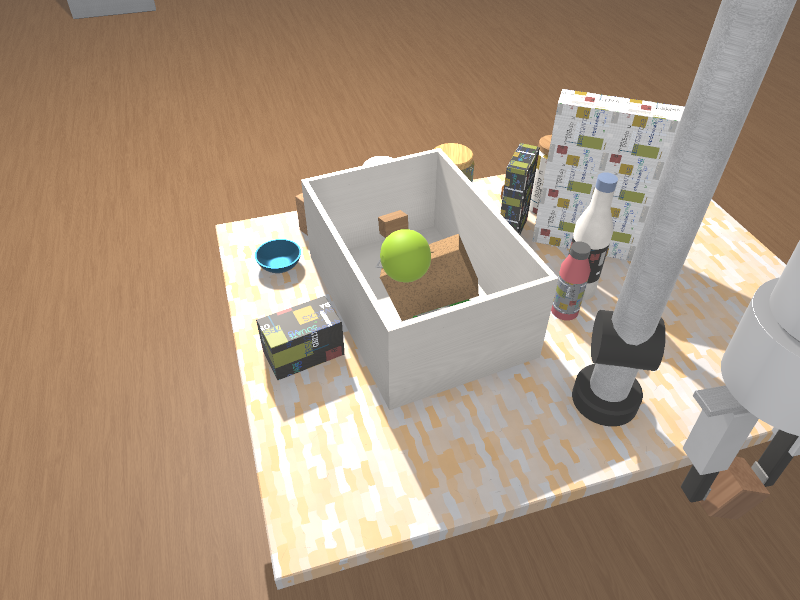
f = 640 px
Can you tell how far the bottle seen at (597, 228) is from the camera (millimeters)? Number only. 1008
Is pixel (165, 110) nearer to the camera than the box seen at (301, 337), or the other way round? box seen at (301, 337)
What distance is pixel (752, 29) from the camera at (millimeters)? Number only. 535
Of pixel (636, 49) and the block seen at (392, 223), which one is farther from the camera? pixel (636, 49)
Kindly provide the distance between the bottle seen at (597, 228) and the box seen at (301, 337). Answer in millimeters. Number only. 492
Measure how much further back pixel (485, 182) is relative to pixel (314, 364). Answer in millimeters. Number only. 373
does pixel (566, 399) sit closer to the lens than pixel (57, 2) does yes
How far is pixel (314, 364) away from the block seen at (392, 223) (millimeters)? Number only. 258
